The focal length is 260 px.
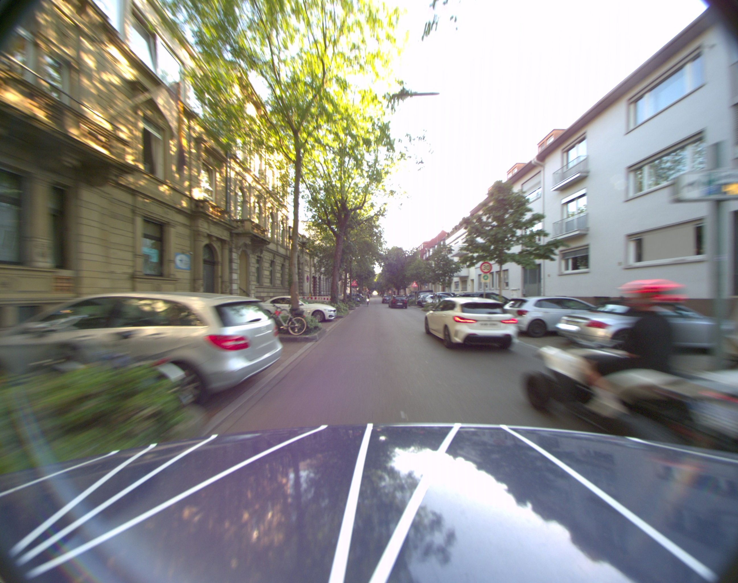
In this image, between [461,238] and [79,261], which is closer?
[79,261]

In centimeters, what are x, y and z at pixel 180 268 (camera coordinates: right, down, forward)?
(-834, -114, 1139)

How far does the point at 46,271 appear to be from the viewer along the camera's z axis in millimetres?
6619

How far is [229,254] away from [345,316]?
306 inches

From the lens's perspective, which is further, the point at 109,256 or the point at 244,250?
the point at 244,250

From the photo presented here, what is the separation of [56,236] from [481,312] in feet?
38.5

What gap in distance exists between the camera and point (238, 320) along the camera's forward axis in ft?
13.3

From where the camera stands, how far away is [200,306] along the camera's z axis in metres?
3.90

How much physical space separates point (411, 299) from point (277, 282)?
18.4 m

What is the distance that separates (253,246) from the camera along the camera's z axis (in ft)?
56.9

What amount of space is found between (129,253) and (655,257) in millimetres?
21856

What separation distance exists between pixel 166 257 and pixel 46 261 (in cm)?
406

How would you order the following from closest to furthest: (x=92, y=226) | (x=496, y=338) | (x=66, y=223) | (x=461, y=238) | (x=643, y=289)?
(x=496, y=338) → (x=66, y=223) → (x=92, y=226) → (x=643, y=289) → (x=461, y=238)

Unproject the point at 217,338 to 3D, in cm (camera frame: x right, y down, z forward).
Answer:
(-195, 56, 331)

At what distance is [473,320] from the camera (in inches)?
253

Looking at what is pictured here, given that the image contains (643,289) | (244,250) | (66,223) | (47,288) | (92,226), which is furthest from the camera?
(244,250)

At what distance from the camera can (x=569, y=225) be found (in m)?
15.2

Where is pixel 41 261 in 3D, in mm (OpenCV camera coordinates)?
(-8272, -837, 6517)

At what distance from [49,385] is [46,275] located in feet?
21.4

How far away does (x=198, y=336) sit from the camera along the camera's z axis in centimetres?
337

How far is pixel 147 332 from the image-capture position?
3553 mm

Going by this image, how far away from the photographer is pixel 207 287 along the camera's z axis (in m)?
13.6

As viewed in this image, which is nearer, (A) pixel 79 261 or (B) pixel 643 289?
(A) pixel 79 261
